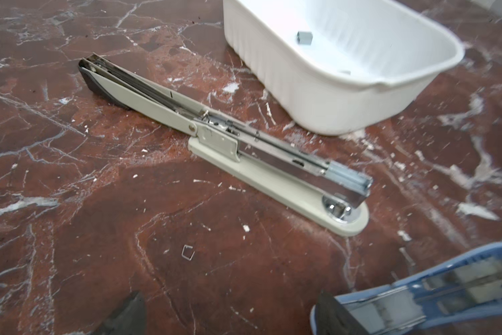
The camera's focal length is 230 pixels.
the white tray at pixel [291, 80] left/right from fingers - 5.8 cm right
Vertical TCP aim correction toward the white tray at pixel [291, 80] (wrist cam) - up
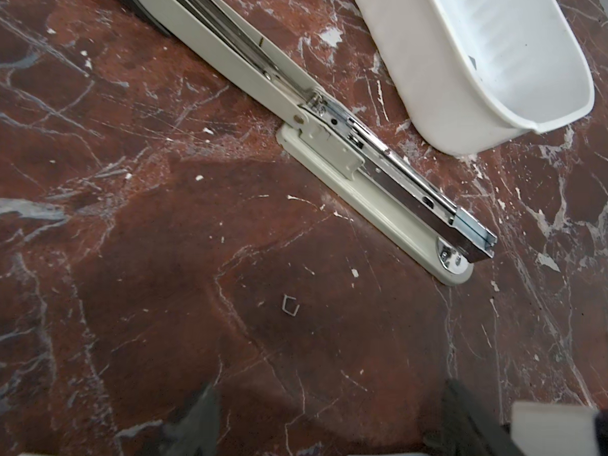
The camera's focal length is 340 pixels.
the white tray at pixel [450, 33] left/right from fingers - 7.2 cm right
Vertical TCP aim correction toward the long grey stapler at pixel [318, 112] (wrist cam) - up
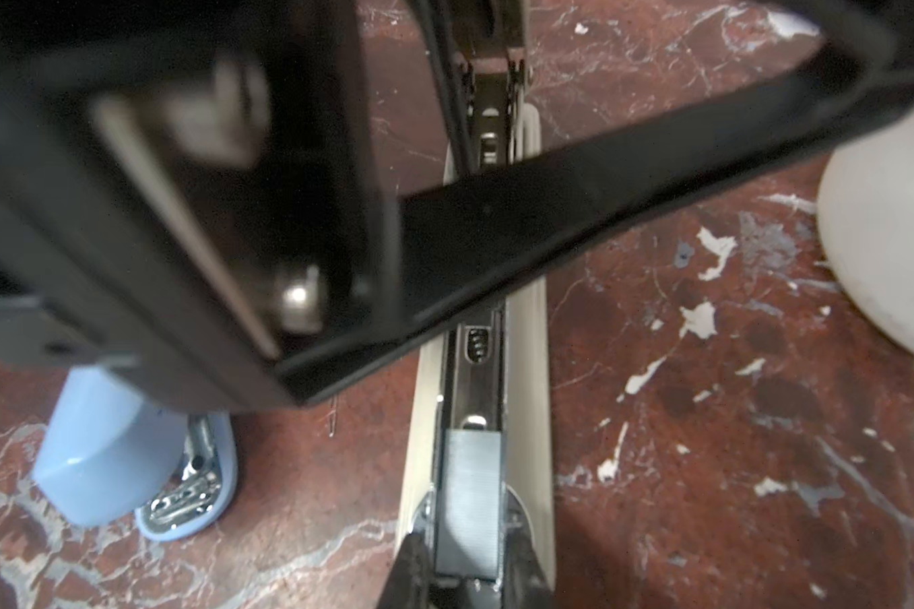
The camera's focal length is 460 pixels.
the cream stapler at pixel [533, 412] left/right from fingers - 2.0 cm right
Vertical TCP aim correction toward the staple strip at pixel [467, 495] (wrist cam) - up
